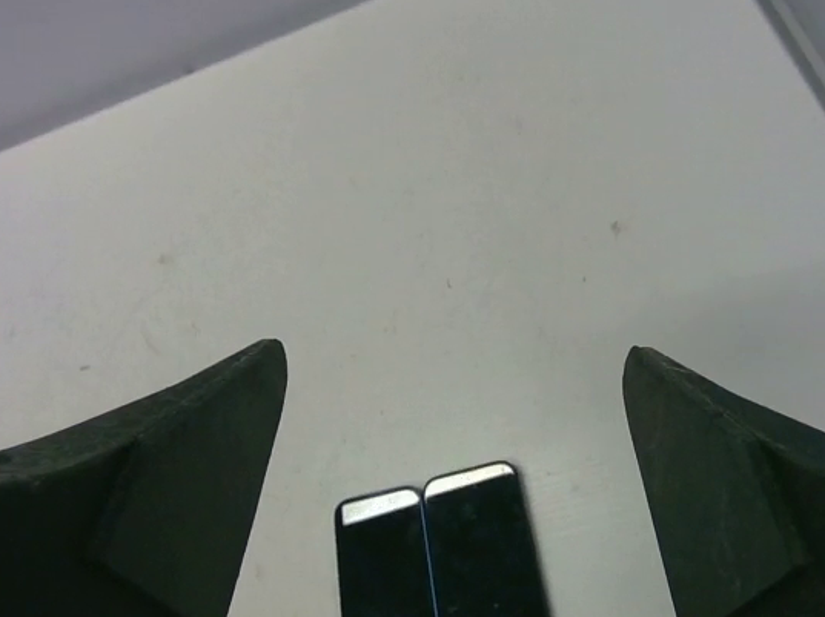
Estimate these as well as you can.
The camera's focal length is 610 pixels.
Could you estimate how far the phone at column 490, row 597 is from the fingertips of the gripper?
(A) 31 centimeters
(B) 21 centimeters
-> (A) 31 centimeters
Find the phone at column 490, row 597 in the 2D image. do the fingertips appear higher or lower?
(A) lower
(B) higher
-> (B) higher
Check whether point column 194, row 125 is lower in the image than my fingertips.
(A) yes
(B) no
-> (B) no
